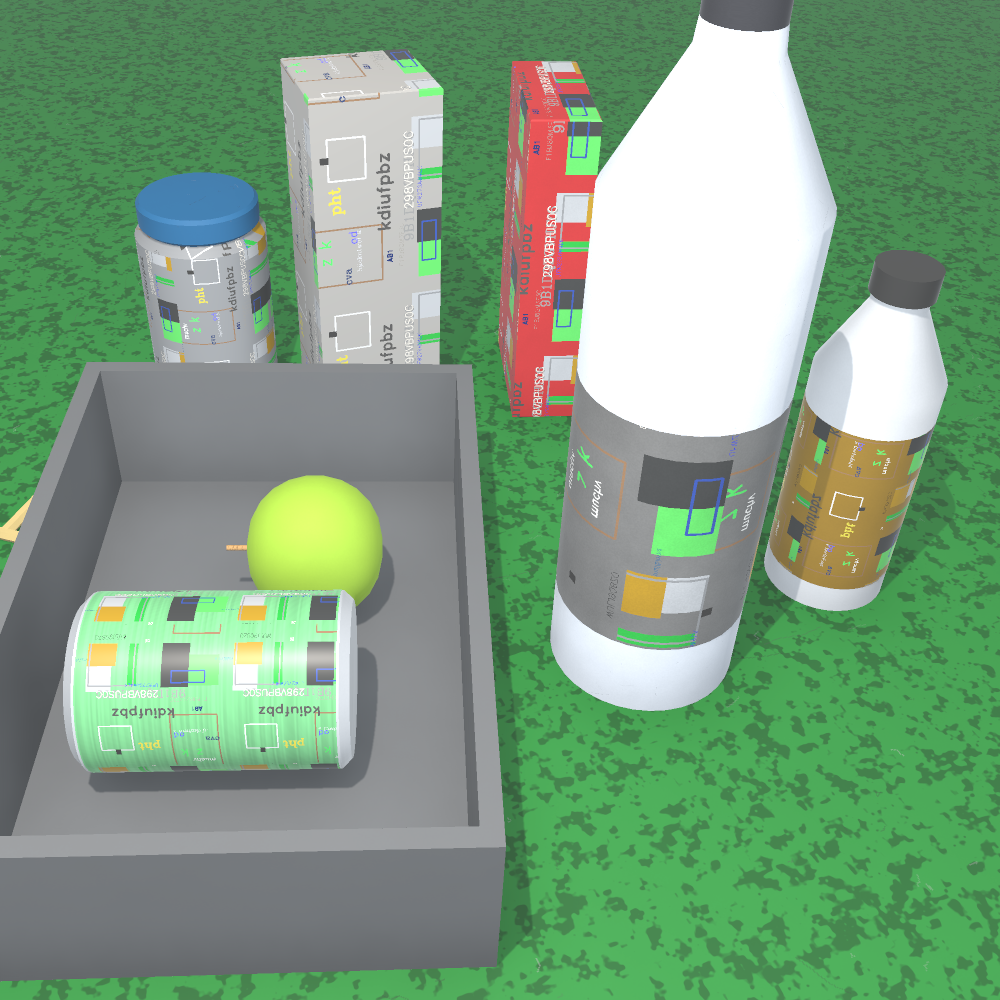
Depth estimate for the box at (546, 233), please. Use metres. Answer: 0.648 m
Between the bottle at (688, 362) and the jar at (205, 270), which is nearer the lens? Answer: The bottle
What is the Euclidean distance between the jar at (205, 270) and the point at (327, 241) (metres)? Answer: 0.068 m
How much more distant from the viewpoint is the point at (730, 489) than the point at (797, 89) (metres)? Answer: 0.065 m
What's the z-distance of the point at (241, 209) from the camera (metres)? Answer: 0.634 m
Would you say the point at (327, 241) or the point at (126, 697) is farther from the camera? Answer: The point at (327, 241)
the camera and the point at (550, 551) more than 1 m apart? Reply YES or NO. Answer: NO
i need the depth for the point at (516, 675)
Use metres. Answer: 0.558 m
